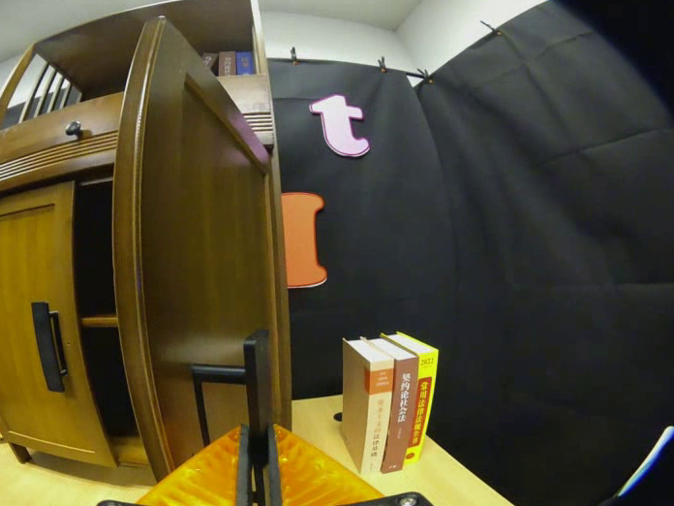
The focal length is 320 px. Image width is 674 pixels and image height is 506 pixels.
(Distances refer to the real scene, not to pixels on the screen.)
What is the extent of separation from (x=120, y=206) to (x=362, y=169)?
0.982m

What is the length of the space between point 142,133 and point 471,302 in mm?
1094

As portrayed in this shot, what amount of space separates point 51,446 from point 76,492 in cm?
13.2

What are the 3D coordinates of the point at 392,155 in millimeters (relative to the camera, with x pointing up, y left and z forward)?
(400, -220, 1079)

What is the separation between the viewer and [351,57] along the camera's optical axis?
3.917 ft

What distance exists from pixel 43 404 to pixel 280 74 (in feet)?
4.456

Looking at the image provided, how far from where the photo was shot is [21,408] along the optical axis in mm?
249

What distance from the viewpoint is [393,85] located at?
1.157 meters

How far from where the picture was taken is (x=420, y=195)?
108.8 cm

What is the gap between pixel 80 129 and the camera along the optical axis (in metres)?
0.299

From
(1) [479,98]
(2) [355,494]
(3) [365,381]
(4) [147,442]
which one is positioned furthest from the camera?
(1) [479,98]

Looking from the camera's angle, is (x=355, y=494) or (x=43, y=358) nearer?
(x=355, y=494)

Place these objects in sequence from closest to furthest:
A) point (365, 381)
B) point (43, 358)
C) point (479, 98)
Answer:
point (43, 358) < point (365, 381) < point (479, 98)

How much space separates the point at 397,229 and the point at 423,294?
0.868 ft

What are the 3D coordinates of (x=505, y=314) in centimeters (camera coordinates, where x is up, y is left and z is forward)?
(-19.6, -55.4, 86.9)

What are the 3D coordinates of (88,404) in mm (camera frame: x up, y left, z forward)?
(-259, 358, 296)

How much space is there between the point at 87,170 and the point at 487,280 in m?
1.089

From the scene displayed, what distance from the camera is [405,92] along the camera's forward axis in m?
1.165

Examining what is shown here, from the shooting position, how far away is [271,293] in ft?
1.201

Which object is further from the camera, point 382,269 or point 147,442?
point 382,269

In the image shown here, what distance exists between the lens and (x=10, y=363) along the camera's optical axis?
0.252m

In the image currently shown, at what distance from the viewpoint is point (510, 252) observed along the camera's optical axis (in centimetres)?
87.7
